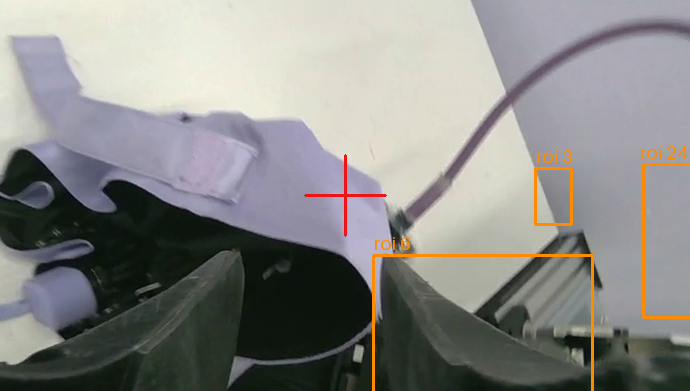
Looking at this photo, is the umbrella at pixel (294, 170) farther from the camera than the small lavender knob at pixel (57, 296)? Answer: no
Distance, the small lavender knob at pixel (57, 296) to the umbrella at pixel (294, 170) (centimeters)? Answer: 16.0 cm
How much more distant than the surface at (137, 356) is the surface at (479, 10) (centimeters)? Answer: 66.8 cm
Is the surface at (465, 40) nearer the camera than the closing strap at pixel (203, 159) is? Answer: no
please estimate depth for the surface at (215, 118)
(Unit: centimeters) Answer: 25.7 cm
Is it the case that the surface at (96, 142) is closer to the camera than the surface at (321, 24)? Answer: yes
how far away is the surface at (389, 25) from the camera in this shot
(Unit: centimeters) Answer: 58.0 cm
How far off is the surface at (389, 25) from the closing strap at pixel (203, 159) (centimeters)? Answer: 40.2 cm
